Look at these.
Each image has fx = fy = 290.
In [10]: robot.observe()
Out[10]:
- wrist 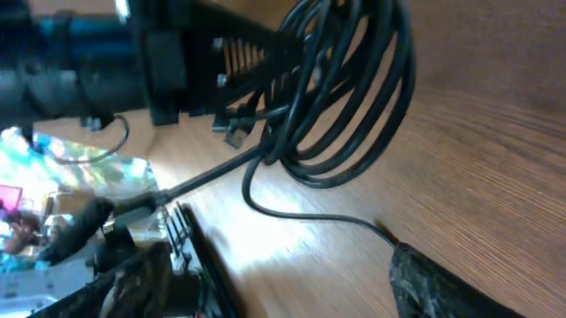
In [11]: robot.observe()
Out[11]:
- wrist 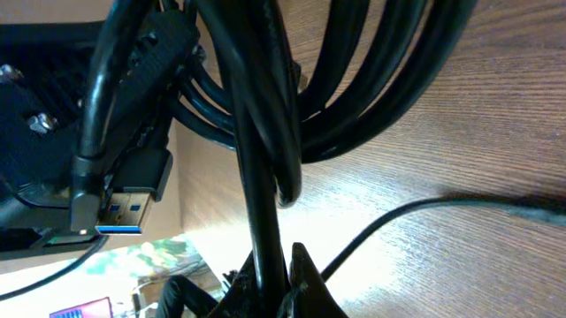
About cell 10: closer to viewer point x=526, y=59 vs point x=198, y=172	Point x=526, y=59
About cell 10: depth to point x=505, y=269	8.0 inches
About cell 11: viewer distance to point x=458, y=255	7.1 inches
